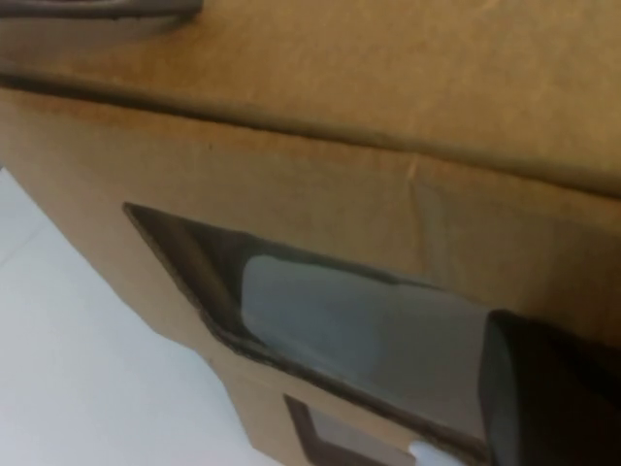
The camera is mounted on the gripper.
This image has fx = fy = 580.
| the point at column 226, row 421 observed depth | 39.7cm |
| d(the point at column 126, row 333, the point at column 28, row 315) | 10.9cm |
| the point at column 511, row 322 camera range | 10.3cm |
